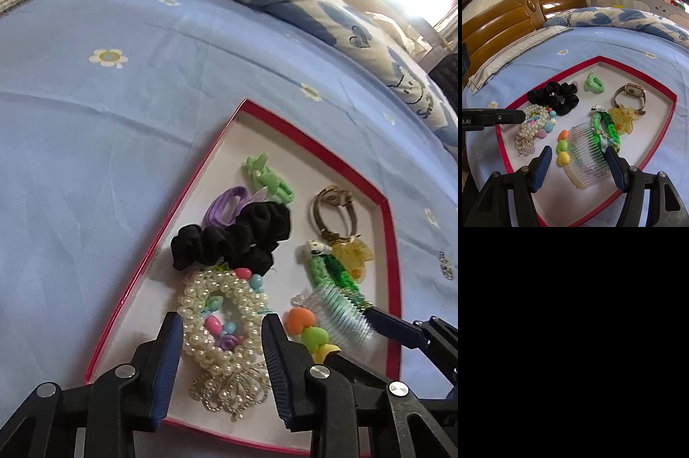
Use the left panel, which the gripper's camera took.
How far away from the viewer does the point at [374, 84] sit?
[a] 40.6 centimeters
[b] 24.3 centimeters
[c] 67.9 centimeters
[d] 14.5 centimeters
[c] 67.9 centimeters
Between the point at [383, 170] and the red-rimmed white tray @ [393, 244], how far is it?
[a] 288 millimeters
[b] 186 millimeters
[b] 186 millimeters
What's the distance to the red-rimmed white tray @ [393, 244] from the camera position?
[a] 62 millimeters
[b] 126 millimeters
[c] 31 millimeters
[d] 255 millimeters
[d] 255 millimeters
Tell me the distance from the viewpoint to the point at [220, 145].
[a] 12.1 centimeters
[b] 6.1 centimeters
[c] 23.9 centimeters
[c] 23.9 centimeters
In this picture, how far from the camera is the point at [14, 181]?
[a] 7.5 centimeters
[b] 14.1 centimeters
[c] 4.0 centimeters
[b] 14.1 centimeters
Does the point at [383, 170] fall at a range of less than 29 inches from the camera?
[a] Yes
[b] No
[a] Yes
